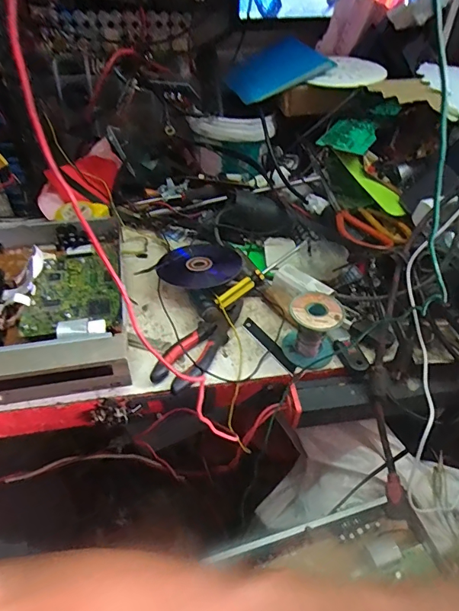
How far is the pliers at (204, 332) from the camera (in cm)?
51.2
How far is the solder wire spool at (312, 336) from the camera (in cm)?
50.0
